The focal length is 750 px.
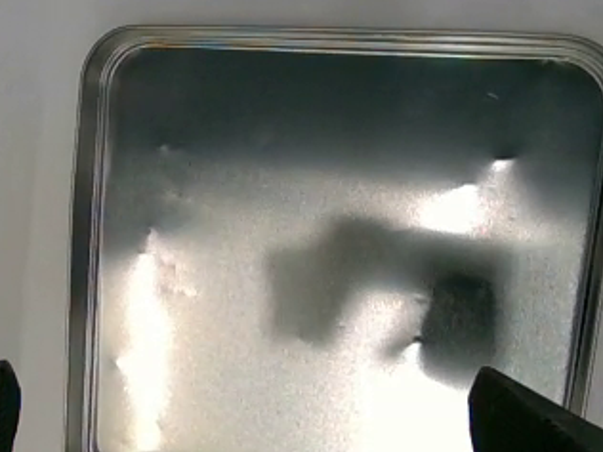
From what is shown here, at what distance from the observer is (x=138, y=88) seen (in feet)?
0.93

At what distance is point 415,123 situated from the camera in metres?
0.26

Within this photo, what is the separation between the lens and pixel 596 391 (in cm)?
24.3

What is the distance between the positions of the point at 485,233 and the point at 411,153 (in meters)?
0.04

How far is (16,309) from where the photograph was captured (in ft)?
0.99

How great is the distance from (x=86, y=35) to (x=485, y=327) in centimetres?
18.3

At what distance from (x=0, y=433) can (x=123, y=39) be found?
0.609 ft

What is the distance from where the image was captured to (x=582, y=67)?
24.2 centimetres

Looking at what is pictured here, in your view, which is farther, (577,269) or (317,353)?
(317,353)

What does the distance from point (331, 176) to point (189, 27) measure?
75mm

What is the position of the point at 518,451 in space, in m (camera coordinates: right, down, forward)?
(0.036, 0.037, 0.123)

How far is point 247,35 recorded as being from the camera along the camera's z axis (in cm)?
27.0

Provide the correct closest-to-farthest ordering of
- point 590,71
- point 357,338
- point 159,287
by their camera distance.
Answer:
point 590,71 → point 357,338 → point 159,287

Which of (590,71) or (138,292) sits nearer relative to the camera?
(590,71)

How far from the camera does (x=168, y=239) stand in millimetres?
282

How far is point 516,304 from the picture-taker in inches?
9.80

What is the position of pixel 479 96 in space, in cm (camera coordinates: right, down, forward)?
(5.7, -4.1, 25.0)

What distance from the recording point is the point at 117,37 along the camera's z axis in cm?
28.4

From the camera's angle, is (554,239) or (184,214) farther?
(184,214)

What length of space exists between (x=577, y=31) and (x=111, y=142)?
0.546 ft

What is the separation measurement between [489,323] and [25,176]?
188 millimetres

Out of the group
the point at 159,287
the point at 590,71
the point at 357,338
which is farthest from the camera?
the point at 159,287

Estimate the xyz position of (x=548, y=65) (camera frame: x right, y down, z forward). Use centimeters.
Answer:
(7.7, -5.0, 24.5)
